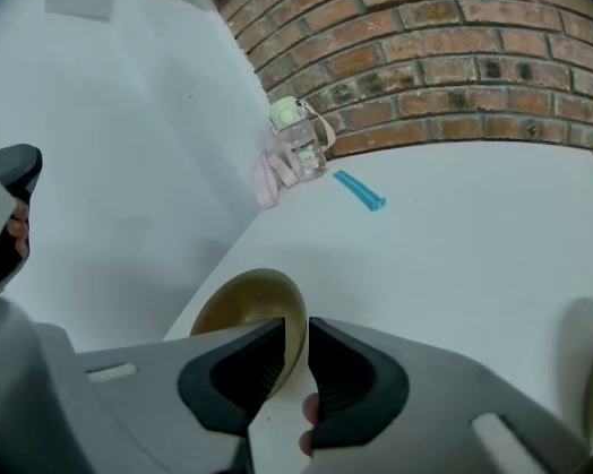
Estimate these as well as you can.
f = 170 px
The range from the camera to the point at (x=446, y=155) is 23.8 cm.
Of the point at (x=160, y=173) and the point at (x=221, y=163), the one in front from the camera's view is the point at (x=160, y=173).
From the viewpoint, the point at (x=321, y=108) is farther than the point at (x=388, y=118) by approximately 4.8 cm.
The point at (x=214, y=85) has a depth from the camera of 27.9 cm.
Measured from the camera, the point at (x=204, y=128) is 28.8 cm away.
